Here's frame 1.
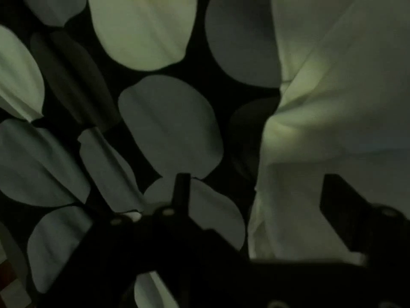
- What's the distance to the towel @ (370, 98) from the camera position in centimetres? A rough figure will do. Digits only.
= 17
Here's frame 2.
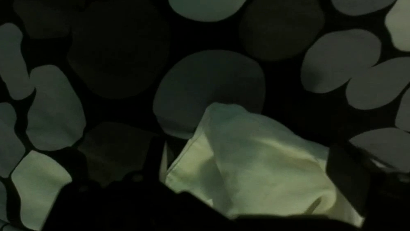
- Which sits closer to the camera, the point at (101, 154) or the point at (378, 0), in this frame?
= point at (378, 0)
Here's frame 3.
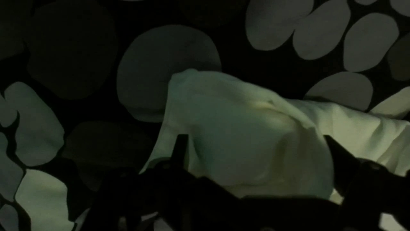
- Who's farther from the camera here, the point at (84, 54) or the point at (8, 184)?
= point at (8, 184)
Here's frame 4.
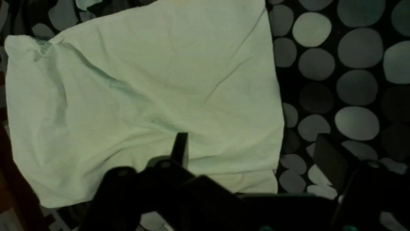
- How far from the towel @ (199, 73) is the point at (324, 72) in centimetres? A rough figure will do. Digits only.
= 18
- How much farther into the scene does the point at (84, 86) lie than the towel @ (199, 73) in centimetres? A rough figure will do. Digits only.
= 13
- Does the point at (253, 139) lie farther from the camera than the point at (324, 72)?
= Yes.
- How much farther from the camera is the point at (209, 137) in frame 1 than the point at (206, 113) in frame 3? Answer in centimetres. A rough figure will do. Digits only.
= 7
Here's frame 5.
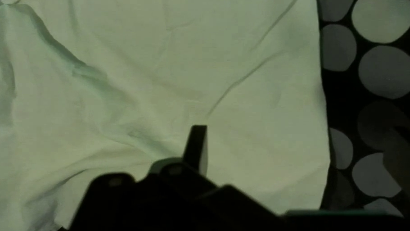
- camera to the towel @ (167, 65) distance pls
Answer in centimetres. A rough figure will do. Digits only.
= 36
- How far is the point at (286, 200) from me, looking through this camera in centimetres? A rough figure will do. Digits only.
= 31
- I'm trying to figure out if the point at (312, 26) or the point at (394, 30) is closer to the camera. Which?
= point at (394, 30)
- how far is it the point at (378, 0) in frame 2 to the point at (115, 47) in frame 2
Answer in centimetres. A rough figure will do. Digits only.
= 18
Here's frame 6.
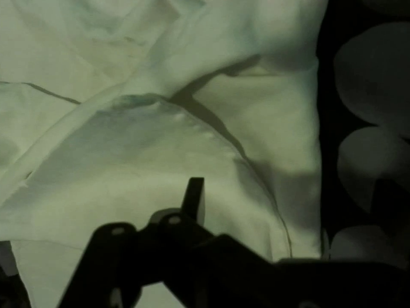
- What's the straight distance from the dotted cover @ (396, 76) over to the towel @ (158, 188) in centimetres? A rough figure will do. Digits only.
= 17
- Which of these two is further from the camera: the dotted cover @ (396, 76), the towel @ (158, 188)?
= towel
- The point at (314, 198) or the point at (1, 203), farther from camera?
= point at (1, 203)
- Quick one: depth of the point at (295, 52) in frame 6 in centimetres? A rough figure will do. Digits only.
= 16
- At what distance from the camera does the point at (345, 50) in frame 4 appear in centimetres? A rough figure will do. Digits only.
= 27
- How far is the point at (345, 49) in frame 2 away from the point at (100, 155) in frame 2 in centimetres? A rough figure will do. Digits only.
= 21
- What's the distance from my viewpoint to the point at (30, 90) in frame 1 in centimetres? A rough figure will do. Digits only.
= 30
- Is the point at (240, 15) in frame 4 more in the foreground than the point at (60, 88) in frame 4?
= Yes.
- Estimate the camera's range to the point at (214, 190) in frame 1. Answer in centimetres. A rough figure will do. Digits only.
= 26
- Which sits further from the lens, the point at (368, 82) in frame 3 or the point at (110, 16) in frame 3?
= point at (368, 82) in frame 3
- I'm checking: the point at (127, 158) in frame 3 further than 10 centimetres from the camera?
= Yes.
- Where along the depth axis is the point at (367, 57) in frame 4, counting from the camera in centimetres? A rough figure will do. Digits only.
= 26
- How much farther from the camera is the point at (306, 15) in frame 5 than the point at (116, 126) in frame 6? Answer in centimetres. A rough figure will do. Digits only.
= 5
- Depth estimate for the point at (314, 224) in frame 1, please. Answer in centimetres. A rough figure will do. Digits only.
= 22
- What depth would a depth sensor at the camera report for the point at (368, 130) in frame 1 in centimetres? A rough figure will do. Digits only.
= 18
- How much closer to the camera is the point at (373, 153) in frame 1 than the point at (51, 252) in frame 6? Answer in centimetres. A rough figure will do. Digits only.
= 16
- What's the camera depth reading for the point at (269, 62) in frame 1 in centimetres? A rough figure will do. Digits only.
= 21
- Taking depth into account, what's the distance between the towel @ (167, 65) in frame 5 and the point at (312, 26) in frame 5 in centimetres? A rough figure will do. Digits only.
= 16
